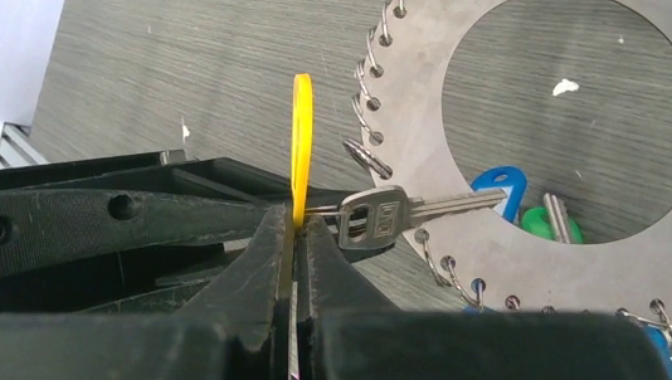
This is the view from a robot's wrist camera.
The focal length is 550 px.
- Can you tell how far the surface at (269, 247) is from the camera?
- 113 millimeters.
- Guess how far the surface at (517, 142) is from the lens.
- 242 millimeters.
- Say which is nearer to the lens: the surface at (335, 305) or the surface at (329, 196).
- The surface at (335, 305).
